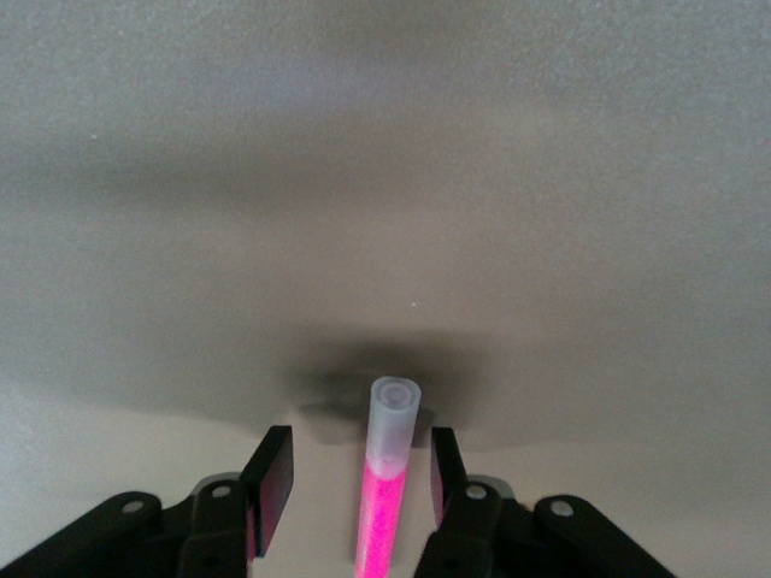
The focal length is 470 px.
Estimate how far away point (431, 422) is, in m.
0.16
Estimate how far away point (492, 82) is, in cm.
9.5
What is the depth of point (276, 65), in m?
0.10
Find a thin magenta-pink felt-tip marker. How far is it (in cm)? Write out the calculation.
Location: (383, 512)
Endpoints: (362, 475), (405, 481)
Size in the image = √((405 - 362)² + (481 - 475)²) = 43 px
Actual size ≈ 1.5 cm
Depth = focal length · actual size / size in the image = 470 · 1.5 / 43 = 16.4 cm
